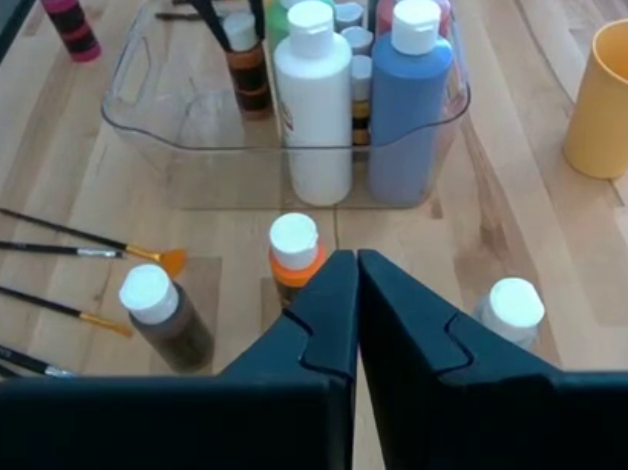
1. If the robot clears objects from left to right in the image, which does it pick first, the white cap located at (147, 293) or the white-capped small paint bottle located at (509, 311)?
the white cap
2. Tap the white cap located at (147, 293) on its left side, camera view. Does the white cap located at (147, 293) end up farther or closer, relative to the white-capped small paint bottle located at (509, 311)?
closer
